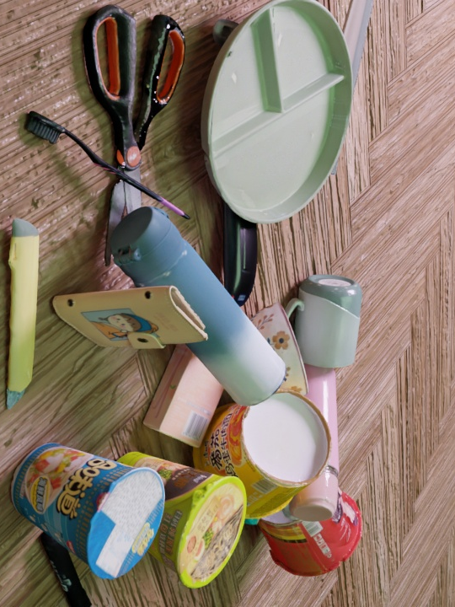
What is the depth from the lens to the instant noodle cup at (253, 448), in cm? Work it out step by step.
Opposite edges: (212, 473), (297, 393)
Real size across the view ≈ 13.0 cm
Apparent size = √((297 - 212)² + (473 - 393)²) = 117 px
Focal length ≈ 770 px
Distance from the camera = focal length × real size / apparent size = 770 × 13.0 / 117 = 85.6 cm
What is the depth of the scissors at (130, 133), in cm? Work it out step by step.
Opposite edges: (84, 24), (109, 263)
Real size across the view ≈ 21.6 cm
Apparent size = √((109 - 84)² + (263 - 24)²) = 240 px
Distance from the camera = focal length × real size / apparent size = 770 × 21.6 / 240 = 69.3 cm
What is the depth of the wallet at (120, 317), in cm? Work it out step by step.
Opposite edges: (61, 320), (194, 311)
Real size across the view ≈ 11.6 cm
Apparent size = √((194 - 61)² + (320 - 311)²) = 133 px
Distance from the camera = focal length × real size / apparent size = 770 × 11.6 / 133 = 67.2 cm
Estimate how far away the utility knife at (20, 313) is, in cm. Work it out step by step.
Opposite edges: (20, 218), (18, 401)
Real size across the view ≈ 15.0 cm
Apparent size = √((20 - 18)² + (401 - 218)²) = 183 px
Distance from the camera = focal length × real size / apparent size = 770 × 15.0 / 183 = 63.1 cm
